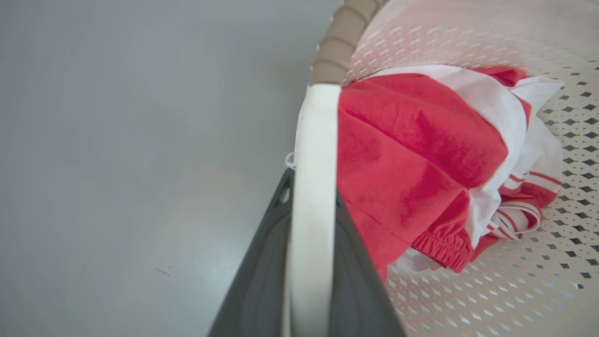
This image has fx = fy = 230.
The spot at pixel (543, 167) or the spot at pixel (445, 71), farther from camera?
The spot at pixel (543, 167)
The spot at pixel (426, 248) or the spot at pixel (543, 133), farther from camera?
The spot at pixel (543, 133)
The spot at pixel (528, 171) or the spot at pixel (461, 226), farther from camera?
The spot at pixel (528, 171)
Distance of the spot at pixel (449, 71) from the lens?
16.4 cm
